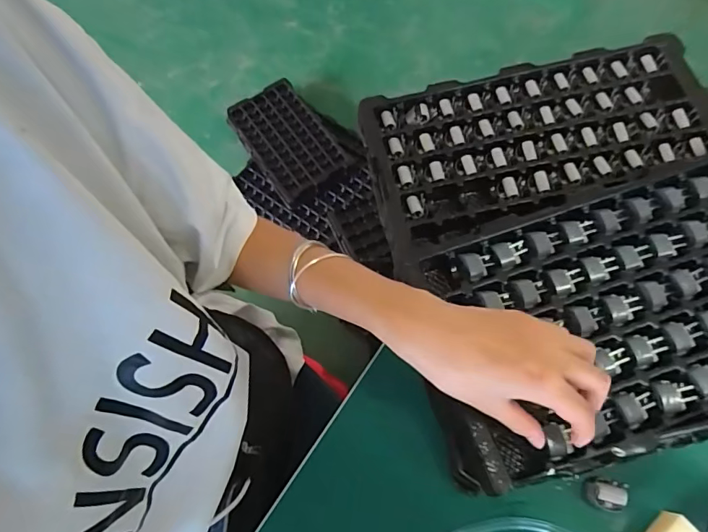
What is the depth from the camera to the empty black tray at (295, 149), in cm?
134.0
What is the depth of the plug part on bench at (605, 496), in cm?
36.9
